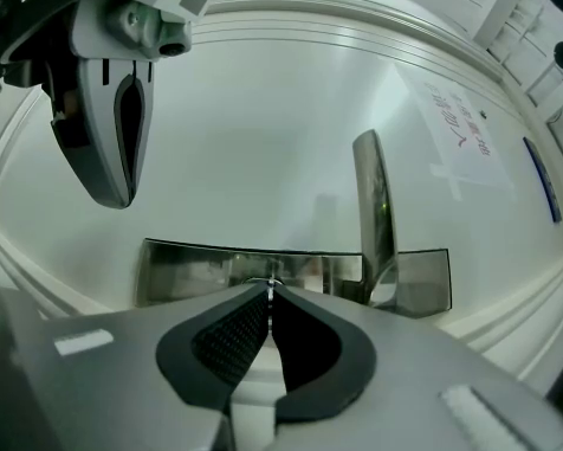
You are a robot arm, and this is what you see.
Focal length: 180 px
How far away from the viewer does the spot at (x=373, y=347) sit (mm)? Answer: ~50 mm
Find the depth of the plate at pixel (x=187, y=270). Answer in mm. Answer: ~150 mm
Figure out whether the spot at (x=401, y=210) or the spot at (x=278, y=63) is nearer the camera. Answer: the spot at (x=401, y=210)
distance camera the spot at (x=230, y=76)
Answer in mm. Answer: ~226 mm
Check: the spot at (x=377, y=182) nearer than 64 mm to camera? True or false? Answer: false
